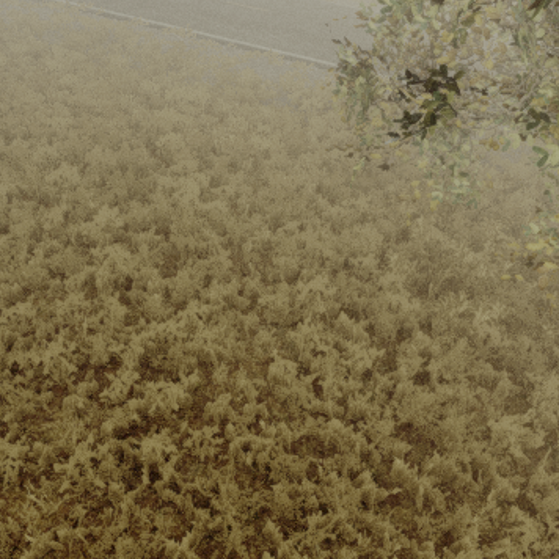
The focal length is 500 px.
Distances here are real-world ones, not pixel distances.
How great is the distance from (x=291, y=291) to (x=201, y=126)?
5.76 meters

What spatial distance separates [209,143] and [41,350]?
598 cm

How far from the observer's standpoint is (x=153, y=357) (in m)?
7.04

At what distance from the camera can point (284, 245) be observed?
8.60 metres

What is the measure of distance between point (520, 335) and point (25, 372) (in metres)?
6.82

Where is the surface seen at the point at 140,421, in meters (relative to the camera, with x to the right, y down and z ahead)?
(-1.72, 1.72, 6.28)

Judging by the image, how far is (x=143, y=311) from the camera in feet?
25.2

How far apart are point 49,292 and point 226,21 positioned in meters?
13.8

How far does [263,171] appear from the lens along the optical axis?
10.5 m

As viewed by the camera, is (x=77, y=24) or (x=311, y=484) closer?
(x=311, y=484)

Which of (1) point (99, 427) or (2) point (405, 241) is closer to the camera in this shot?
(1) point (99, 427)

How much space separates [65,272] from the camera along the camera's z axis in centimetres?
798

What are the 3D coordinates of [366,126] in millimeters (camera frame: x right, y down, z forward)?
(1386, -2476, 7917)

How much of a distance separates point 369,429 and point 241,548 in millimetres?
2052

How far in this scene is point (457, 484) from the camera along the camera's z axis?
624cm

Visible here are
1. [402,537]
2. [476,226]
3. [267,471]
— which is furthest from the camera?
[476,226]

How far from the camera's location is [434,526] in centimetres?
581

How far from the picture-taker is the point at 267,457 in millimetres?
5759

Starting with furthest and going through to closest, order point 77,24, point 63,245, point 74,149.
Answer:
point 77,24 > point 74,149 > point 63,245

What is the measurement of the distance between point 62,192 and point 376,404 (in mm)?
6910

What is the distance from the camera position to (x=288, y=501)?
5.52 metres

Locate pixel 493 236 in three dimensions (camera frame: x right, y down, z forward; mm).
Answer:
(3698, -787, 8818)

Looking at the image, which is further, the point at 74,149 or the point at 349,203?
the point at 74,149
